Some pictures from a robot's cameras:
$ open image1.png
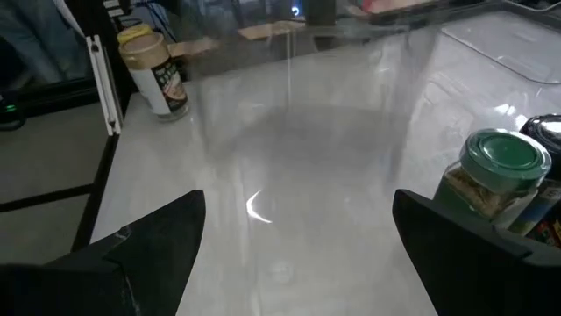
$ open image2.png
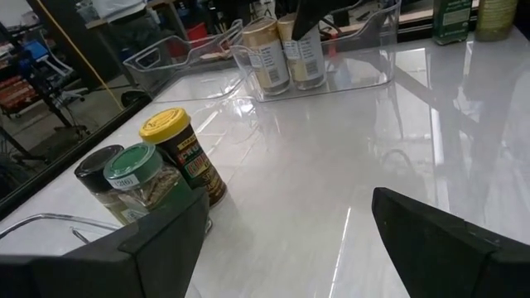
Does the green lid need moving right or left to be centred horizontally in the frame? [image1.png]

left

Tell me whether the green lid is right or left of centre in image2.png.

left

